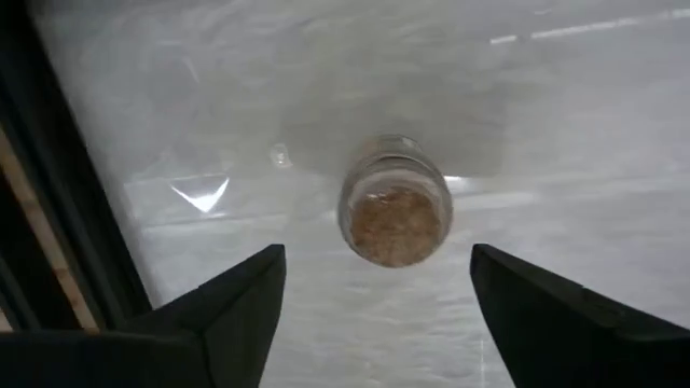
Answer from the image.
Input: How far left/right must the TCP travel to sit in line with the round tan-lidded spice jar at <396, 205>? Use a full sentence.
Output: The lateral move that lines the hand up with the round tan-lidded spice jar at <396, 205> is 0.5 centimetres to the right.
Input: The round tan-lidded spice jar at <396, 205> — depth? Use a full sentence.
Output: The range from the camera to the round tan-lidded spice jar at <396, 205> is 11.1 centimetres.
